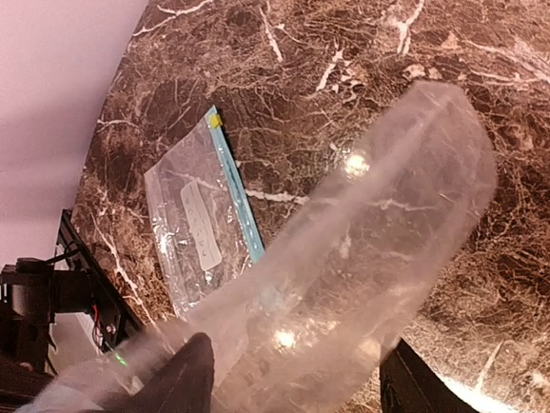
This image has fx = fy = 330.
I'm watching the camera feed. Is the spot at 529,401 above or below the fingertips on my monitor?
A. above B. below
B
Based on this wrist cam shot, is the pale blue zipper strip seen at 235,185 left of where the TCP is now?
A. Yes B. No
A
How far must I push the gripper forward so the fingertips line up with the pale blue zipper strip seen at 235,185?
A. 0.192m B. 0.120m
A
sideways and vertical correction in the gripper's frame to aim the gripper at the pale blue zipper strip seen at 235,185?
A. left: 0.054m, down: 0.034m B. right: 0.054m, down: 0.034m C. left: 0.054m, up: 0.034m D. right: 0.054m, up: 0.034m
A
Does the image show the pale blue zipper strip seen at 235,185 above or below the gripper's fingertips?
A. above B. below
A
